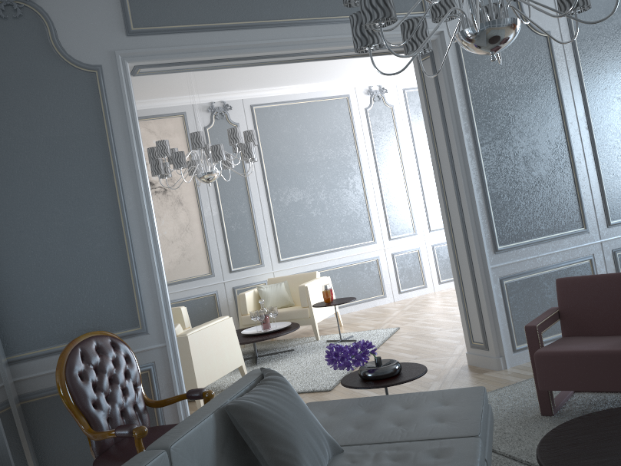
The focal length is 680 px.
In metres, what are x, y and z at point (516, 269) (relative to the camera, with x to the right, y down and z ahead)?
(1.36, 0.24, 4.56)

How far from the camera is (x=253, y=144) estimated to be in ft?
19.9

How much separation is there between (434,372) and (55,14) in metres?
3.26

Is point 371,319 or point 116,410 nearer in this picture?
point 116,410

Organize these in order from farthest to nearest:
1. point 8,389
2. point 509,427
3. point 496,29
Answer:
point 509,427 → point 8,389 → point 496,29

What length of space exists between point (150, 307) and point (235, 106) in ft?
14.6

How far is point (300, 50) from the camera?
405 centimetres

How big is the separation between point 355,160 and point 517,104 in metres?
3.70

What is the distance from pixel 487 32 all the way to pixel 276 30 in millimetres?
1866

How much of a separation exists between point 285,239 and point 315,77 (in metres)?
1.88

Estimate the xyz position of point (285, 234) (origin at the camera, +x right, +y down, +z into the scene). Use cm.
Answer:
(-28, 2, 783)

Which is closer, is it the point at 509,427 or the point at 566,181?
the point at 509,427

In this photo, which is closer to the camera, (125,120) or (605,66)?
(125,120)

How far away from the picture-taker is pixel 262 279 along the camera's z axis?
7693mm

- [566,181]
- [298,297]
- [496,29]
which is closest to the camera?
[496,29]

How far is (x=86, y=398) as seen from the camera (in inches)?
121

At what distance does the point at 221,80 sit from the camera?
22.7ft

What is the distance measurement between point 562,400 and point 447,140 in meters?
1.78

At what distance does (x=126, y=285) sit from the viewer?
3552mm

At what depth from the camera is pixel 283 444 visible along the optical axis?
6.77ft

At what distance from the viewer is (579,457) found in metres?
2.33

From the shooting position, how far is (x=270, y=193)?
7785mm

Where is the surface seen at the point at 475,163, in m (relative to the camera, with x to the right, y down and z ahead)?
(1.08, -0.45, 4.47)
